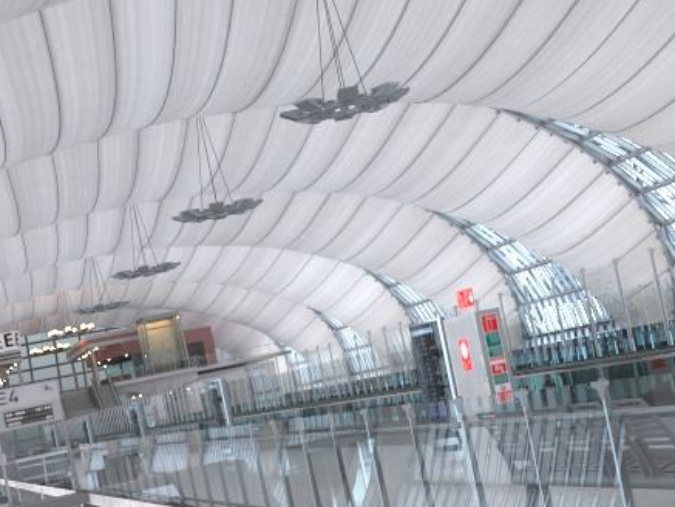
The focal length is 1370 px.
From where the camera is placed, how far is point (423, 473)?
972 cm

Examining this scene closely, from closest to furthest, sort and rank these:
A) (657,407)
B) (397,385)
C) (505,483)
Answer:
(657,407)
(505,483)
(397,385)

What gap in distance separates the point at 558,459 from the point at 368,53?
41.6m

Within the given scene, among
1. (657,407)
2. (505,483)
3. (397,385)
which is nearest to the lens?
(657,407)

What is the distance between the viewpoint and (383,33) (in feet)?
156

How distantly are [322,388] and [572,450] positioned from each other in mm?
25668

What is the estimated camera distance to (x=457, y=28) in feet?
158

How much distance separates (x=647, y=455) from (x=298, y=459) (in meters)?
6.39

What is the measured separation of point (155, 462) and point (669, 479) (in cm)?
1457

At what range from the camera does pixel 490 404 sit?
844 cm

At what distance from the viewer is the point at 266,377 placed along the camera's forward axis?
124 ft

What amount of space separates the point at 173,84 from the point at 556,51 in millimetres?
13987

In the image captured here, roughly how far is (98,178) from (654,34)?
26.1 m

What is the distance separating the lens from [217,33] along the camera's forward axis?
1761 inches

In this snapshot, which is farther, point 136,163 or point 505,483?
point 136,163

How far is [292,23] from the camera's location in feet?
150

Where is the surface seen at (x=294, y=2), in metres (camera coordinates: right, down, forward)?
(-1.40, -7.99, 44.68)

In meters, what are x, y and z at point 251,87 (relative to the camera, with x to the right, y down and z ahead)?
(-3.07, -5.82, 48.97)

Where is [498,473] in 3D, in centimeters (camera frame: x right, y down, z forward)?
(100, 137, 850)

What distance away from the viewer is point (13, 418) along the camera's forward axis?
30255 mm

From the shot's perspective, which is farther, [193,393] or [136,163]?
[136,163]

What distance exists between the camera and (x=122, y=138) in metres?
60.9

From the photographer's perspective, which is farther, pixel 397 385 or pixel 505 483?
pixel 397 385
